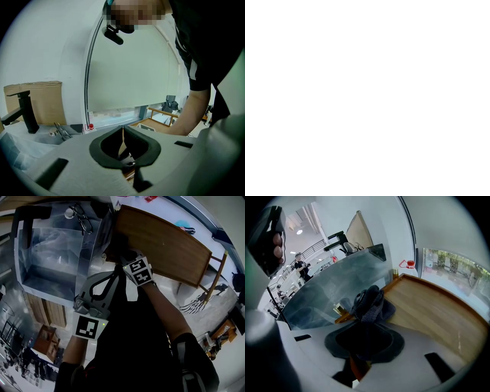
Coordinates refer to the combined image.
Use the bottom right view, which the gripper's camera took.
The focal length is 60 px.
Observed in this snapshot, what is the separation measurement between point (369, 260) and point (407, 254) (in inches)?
9.89

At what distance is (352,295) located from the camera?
0.612 feet

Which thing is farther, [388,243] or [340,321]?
[388,243]

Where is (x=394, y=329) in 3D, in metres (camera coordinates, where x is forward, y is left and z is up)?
(0.065, -0.037, -0.050)

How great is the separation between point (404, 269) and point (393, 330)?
0.891 feet

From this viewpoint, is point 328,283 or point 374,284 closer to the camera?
point 328,283

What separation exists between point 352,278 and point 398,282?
0.165m

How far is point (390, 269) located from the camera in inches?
8.76

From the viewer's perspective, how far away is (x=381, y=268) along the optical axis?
201mm

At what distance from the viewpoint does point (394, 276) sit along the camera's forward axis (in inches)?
8.23

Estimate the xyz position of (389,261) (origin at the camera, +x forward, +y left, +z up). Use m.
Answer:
(0.209, -0.093, 0.124)

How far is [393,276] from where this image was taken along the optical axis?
0.215m

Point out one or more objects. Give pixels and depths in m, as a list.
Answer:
- cloth (369, 303): 0.102 m

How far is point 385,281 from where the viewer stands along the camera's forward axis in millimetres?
233

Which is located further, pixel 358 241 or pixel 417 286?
pixel 358 241

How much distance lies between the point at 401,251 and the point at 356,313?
1.030ft

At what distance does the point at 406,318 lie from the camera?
107mm

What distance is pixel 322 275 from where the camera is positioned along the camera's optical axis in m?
0.123
